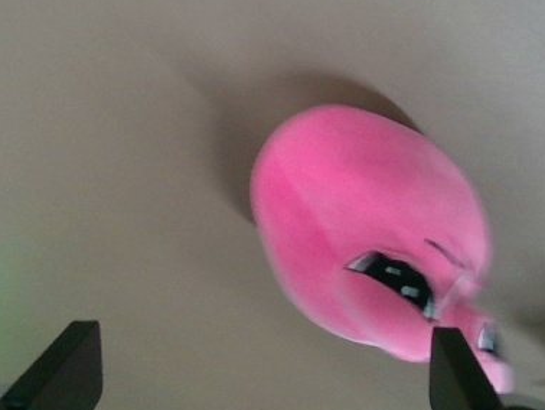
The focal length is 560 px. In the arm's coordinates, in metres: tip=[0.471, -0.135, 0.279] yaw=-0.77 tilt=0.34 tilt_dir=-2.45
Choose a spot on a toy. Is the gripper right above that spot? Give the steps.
Toy: at (372, 223)
Spot straight below the gripper: (299, 83)
Error right in the picture ~ 0.044 m
Error up in the picture ~ -0.044 m
Picture right, in the arm's axes = (cos(yaw), sin(yaw)) = (cos(-0.77), sin(-0.77)) = (0.718, -0.696)
Picture up, in the arm's axes = (-sin(yaw), cos(yaw)) = (0.696, 0.718)
Move = error right * picture right + error up * picture up = 0.044 * (0.718, -0.696) + (-0.044) * (0.696, 0.718) = (0.001, -0.062) m
Target = tip + move = (0.471, -0.135) + (0.001, -0.062) = (0.472, -0.197) m
Distance to move = sqrt(0.001**2 + (-0.062)**2) = 0.062 m
Lined up (within 0.02 m)? 0.062 >= 0.02, so no
